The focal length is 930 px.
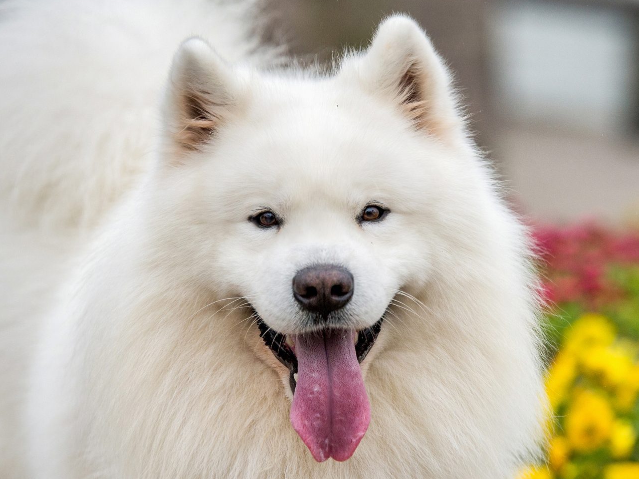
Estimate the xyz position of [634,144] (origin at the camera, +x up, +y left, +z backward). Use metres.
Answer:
(1.14, -3.78, -11.25)

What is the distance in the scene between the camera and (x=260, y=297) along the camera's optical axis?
2.05 m

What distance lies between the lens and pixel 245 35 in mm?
3330

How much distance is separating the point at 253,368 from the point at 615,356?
215 centimetres

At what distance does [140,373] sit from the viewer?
2.23m

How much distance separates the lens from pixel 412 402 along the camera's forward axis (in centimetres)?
226

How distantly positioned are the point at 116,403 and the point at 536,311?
3.65 ft

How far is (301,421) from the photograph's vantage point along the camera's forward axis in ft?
6.92

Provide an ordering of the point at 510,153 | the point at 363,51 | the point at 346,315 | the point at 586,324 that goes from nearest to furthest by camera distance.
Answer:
the point at 346,315
the point at 363,51
the point at 586,324
the point at 510,153

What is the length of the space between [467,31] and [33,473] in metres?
4.61

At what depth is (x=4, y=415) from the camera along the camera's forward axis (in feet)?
9.66

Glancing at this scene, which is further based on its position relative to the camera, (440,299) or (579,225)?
(579,225)

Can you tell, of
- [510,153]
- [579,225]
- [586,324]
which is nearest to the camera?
[586,324]

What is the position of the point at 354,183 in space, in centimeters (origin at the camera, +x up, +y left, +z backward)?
(13, -8, -211)

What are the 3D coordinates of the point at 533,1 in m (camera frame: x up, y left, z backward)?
(3.18, -2.86, -12.55)

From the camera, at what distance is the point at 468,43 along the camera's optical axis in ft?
21.2

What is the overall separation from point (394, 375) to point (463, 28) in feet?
15.2

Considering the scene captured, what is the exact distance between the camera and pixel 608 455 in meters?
3.67

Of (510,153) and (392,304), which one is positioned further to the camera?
(510,153)

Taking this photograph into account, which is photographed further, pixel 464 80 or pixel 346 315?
pixel 464 80

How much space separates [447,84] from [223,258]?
0.75m

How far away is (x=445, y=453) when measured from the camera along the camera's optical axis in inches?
89.4

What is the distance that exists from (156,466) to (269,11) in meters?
3.30
